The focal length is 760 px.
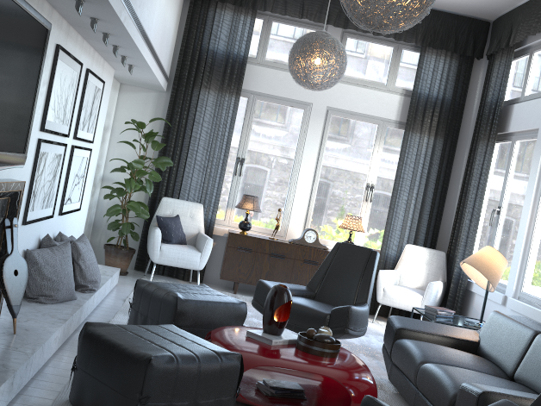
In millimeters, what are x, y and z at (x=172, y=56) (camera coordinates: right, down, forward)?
(-1016, -1523, 7924)

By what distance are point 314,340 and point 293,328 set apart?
134cm

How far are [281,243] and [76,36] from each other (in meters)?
3.36

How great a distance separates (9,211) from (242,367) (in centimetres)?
151

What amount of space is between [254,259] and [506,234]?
2.43 m

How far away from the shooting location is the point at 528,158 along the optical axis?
6.87 meters

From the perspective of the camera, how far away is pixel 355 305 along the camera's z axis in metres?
5.66

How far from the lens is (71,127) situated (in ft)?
17.3

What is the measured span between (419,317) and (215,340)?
450 cm

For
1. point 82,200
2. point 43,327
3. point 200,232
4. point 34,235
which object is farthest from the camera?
point 200,232

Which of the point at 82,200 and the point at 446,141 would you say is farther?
the point at 446,141

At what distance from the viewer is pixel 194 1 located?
25.9ft

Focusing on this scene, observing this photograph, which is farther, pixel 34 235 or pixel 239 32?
pixel 239 32

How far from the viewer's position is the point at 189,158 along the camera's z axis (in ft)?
26.0

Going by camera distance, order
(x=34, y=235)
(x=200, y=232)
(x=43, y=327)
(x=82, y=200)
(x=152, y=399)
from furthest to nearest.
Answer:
1. (x=200, y=232)
2. (x=82, y=200)
3. (x=34, y=235)
4. (x=43, y=327)
5. (x=152, y=399)

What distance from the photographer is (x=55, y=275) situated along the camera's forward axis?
15.8 feet

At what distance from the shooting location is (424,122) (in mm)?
8061

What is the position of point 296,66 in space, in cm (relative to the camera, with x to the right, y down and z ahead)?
(23, -120, 674)

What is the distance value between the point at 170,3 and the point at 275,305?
3.47m

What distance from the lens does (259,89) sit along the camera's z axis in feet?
26.5

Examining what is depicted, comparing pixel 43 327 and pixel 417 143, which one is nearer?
pixel 43 327

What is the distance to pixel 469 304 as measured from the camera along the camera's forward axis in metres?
7.43

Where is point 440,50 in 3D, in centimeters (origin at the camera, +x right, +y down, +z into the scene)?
(179, -161, 805)
